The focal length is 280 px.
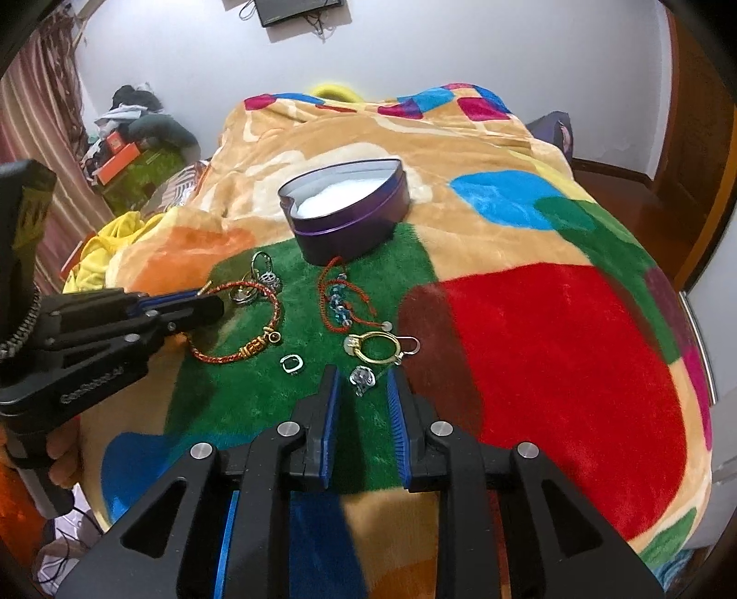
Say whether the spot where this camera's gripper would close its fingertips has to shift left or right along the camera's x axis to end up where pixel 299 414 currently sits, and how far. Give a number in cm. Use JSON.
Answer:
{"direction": "left", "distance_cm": 2.0}

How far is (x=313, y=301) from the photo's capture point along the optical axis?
16.1cm

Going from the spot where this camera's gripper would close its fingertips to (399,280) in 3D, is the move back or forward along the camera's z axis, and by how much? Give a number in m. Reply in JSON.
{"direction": "forward", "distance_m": 0.030}

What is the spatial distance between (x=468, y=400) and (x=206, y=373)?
129 mm

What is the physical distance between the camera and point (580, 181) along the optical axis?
1.125 metres

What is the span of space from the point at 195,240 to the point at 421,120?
1.982ft

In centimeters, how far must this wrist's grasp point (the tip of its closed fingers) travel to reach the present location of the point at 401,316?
3.9

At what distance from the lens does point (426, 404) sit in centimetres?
8.7

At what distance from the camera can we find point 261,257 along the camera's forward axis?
207 mm

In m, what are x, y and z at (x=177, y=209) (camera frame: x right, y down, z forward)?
(-0.190, -0.100, 0.243)

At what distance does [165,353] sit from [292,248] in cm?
11.9

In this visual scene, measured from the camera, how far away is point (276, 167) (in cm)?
32.8

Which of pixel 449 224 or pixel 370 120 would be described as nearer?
pixel 449 224

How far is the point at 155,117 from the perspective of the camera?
1.055 m

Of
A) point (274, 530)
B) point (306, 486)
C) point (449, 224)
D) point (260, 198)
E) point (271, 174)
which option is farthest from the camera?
point (271, 174)

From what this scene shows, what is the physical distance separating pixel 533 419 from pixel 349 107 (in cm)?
80.2

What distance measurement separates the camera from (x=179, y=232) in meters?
0.227

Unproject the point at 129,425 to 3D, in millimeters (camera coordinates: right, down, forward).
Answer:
(-128, 67, 109)

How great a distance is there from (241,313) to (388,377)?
0.102 meters

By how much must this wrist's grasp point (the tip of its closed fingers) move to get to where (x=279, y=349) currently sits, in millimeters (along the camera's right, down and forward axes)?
(-42, -14, 11)

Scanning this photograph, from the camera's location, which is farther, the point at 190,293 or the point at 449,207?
the point at 449,207

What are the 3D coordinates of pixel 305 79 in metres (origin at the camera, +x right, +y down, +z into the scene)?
(-0.269, -1.130, 1.084)

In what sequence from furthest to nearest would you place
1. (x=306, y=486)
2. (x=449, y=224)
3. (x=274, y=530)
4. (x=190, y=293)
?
(x=449, y=224) > (x=190, y=293) > (x=306, y=486) > (x=274, y=530)

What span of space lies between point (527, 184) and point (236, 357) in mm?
268

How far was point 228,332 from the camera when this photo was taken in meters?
0.154

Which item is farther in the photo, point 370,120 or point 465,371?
point 370,120

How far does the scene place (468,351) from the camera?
0.395 feet
